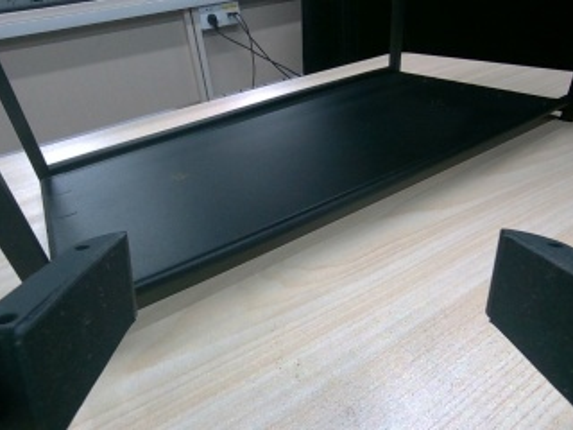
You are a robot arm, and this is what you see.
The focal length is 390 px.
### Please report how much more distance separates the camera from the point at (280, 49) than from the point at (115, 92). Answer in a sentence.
Compared with the point at (115, 92), the point at (280, 49) is farther from the lens by 1.0 feet.

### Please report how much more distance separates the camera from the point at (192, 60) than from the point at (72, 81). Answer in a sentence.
Compared with the point at (72, 81), the point at (192, 60) is farther from the lens by 0.6 feet.

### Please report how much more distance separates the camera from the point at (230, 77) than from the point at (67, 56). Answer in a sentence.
Compared with the point at (67, 56), the point at (230, 77) is farther from the lens by 1.1 feet.

